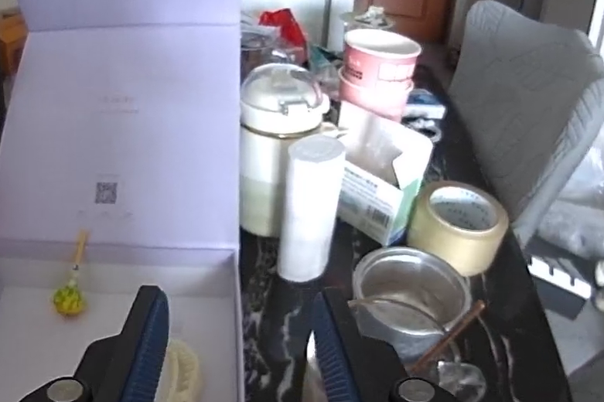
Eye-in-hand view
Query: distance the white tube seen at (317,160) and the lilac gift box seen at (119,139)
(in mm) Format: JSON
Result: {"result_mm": 171}
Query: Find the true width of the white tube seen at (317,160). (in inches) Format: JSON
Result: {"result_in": 1.8}
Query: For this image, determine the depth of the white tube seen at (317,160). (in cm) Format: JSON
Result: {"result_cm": 36.6}
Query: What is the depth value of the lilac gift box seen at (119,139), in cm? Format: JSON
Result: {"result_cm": 40.5}
